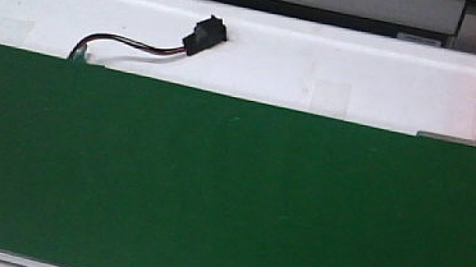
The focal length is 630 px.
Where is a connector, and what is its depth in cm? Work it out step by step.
Pixel: (210, 31)
Opposite edges: (183, 45), (225, 24)
Size in pixels = sqrt((225 - 183)^2 + (45 - 24)^2) = 47 px
Actual size ≈ 4.0 cm
Distance from the camera = focal length * actual size / size in pixels = 630 * 4.0 / 47 = 53.6 cm
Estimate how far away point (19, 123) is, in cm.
39.5
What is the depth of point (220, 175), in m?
0.38
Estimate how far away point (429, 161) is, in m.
0.39
